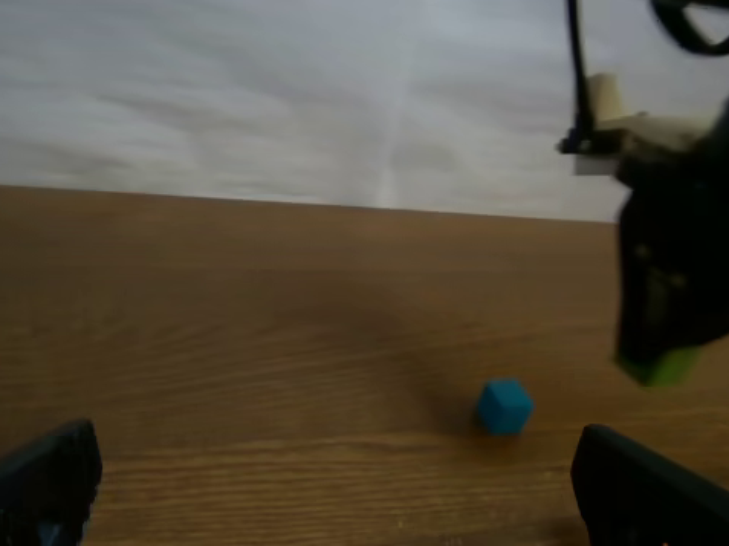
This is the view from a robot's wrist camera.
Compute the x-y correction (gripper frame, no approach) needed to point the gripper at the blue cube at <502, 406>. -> Right 10.6 centimeters / down 16.2 centimeters
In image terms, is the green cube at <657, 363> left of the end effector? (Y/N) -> N
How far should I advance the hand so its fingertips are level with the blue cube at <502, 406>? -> Approximately 20.1 centimeters
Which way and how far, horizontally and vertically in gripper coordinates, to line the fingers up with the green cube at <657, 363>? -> Right 15.5 centimeters / down 7.6 centimeters
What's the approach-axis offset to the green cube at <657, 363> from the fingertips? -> Approximately 13.9 centimeters
